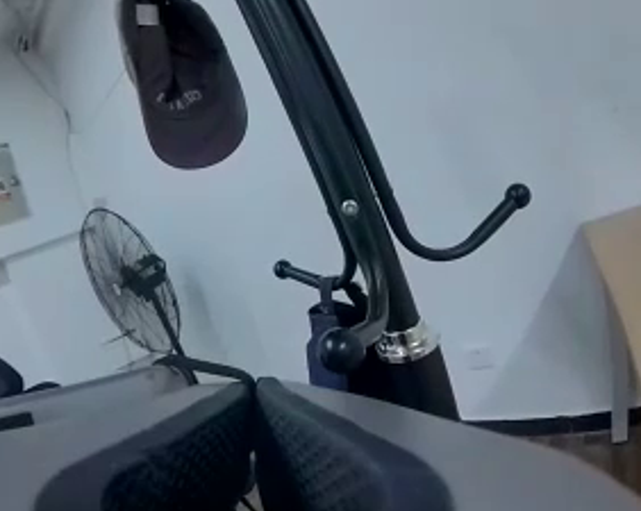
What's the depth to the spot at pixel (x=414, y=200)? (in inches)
41.9 in, roughly.
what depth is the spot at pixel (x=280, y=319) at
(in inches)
Its depth is about 62.2 in.
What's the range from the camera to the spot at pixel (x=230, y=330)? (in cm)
Roughly 180.7 cm from the viewpoint.
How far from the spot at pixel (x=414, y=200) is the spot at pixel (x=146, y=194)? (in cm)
It comes to 144.2 cm.
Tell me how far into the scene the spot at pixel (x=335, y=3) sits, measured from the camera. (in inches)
36.3 in.
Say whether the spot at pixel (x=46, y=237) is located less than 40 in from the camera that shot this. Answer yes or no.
No.
